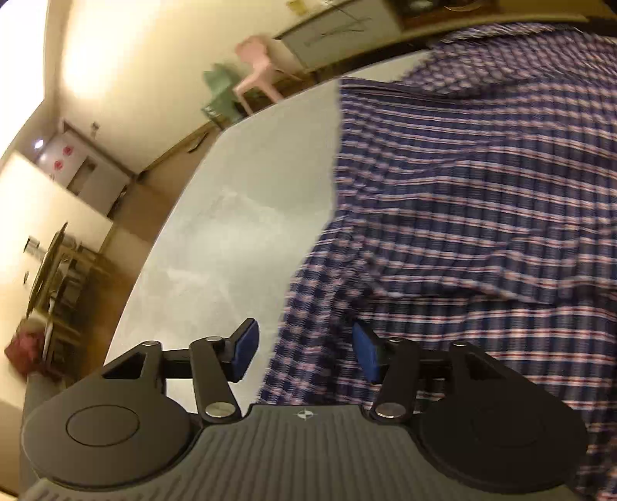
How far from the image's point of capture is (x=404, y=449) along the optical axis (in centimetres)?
5.1

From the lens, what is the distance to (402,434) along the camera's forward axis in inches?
2.20

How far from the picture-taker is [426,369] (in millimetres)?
84

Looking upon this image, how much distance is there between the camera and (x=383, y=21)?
3.094 feet

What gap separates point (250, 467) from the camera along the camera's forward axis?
46 mm

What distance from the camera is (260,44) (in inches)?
61.89
